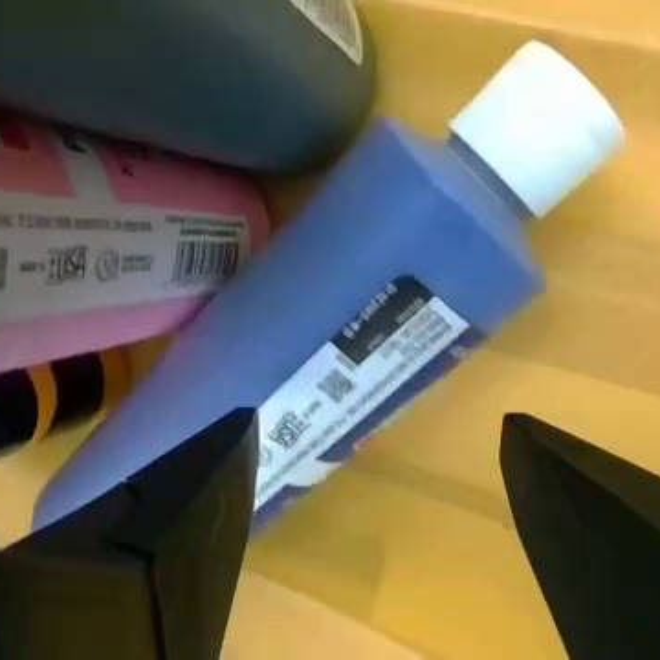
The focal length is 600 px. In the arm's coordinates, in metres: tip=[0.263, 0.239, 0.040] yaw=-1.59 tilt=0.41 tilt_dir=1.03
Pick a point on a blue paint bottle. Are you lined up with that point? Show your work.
Blue paint bottle: at (345, 367)
Going straight down, the gripper lands at: (391, 423)
Offset right in the image ≈ -0.008 m
Offset up in the image ≈ 0.012 m
Image right, in the arm's axes = (cos(yaw), sin(yaw)) = (cos(-1.59), sin(-1.59)) = (-0.019, -1.000)
Image up, in the arm's axes = (-sin(yaw), cos(yaw)) = (1.000, -0.019)
Move = offset right · image right + offset up · image up = -0.008 · (-0.019, -1.000) + 0.012 · (1.000, -0.019) = (0.012, 0.008) m
Target = tip + move = (0.263, 0.239) + (0.012, 0.008) = (0.275, 0.247) m
Distance to move = √(0.012² + 0.008²) = 0.014 m
Lined up (within 0.02 m)? 0.014 < 0.02, so yes
